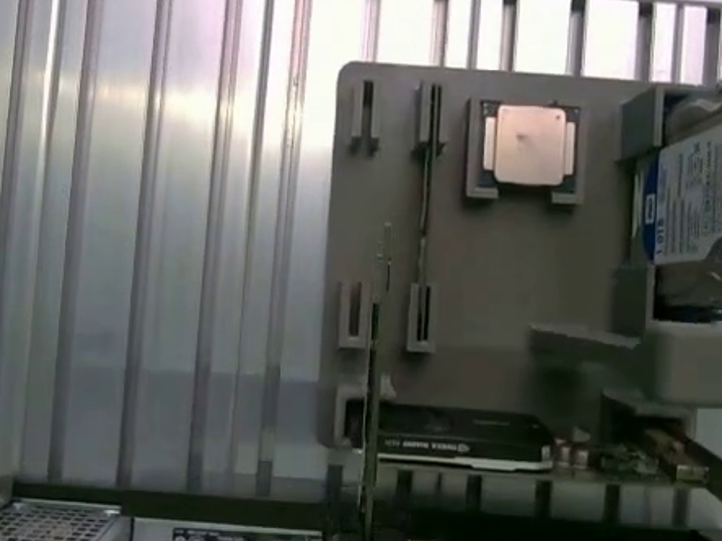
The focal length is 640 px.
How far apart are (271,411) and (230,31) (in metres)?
0.220

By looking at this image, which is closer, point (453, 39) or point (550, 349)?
point (550, 349)

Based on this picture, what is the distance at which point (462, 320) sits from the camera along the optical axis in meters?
0.359

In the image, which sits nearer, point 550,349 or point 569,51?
point 550,349

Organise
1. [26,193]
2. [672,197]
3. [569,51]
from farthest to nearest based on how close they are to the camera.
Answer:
[569,51], [26,193], [672,197]

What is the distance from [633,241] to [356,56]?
18.6 centimetres

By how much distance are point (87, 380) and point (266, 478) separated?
0.115m

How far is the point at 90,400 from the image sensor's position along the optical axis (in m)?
0.352

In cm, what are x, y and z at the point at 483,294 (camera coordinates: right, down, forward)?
(6.8, 1.3, 36.0)

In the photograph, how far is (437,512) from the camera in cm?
35.3

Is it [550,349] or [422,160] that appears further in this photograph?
[422,160]

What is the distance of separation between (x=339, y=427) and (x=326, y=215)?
11.8 centimetres

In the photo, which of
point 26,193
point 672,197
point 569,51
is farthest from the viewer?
point 569,51

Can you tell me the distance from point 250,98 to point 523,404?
23.2 cm

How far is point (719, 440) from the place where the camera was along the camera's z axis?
0.373 m

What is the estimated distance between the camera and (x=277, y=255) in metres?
0.362

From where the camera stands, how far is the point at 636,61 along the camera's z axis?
0.382 m

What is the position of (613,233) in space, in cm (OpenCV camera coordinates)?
(14.1, -2.0, 36.6)

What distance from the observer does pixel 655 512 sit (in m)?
0.369

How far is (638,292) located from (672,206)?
47mm

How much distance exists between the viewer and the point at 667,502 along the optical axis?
1.215 ft

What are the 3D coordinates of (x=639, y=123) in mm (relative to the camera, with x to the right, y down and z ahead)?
(148, -78, 348)

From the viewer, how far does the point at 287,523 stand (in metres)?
0.344
